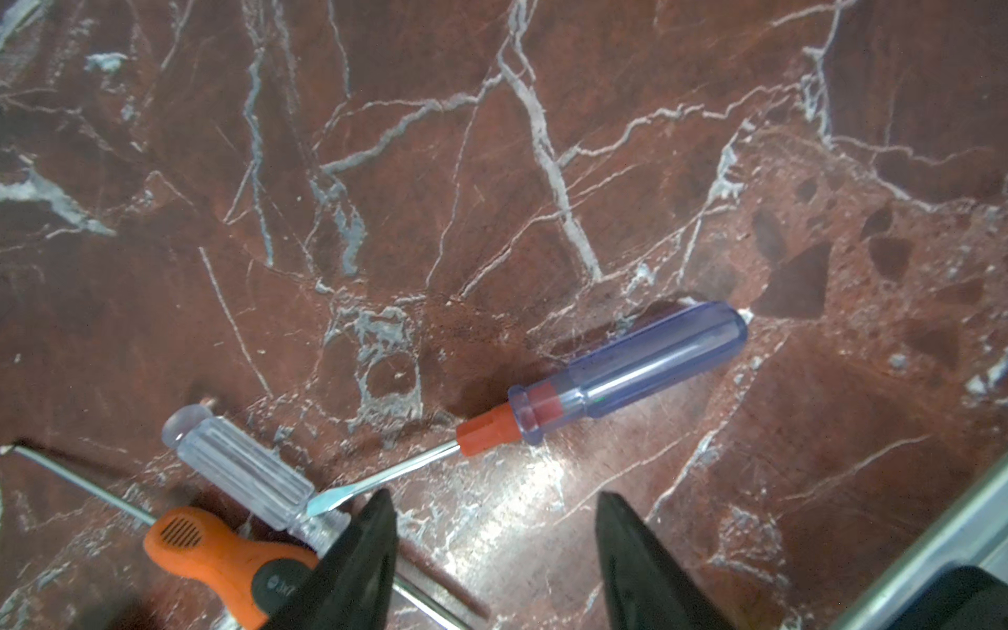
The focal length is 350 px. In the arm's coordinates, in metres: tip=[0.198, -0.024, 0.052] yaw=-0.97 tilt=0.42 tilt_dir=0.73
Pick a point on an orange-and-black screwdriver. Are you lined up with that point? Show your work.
Orange-and-black screwdriver: at (253, 571)
Going straight down, the gripper lands at: (503, 443)
Error right in the picture ≈ -0.089 m
Error up in the picture ≈ -0.040 m
Picture right, in the arm's axes = (cos(yaw), sin(yaw)) = (cos(-0.97), sin(-0.97)) = (0.565, -0.825)
Picture up, in the arm's axes = (-sin(yaw), cos(yaw)) = (0.825, 0.565)
Move = error right × picture right + error up × picture up = -0.089 × (0.565, -0.825) + (-0.040) × (0.825, 0.565) = (-0.083, 0.051) m
New position = tip + move = (0.198, -0.024) + (-0.083, 0.051) = (0.115, 0.027) m
Length of the move = √((-0.083)² + 0.051²) = 0.097 m
Lined up (within 0.02 m)? 0.097 ≥ 0.02, so no
